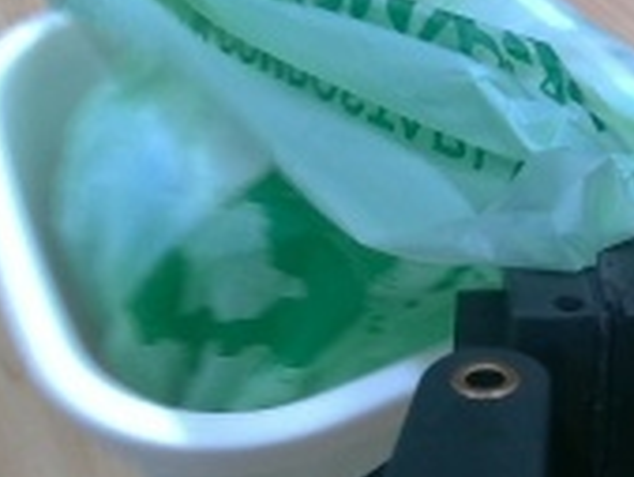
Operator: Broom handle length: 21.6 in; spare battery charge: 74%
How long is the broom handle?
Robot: The broom handle is 21.6 in long.
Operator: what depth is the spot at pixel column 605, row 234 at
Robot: Around 92 mm.
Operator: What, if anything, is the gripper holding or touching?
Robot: The black gripper parts overlap the container's rim and the liner in the view, but it isn't clear that they are holding or touching either.
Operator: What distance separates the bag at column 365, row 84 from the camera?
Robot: Around 130 mm.
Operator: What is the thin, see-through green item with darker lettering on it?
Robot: It is a thin bag, used as a liner.
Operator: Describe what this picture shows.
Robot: A white container lined with a thin, translucent green plastic-like bag with darker green printing sits on a light wooden-looking surface, with black gripper parts at the lower right.
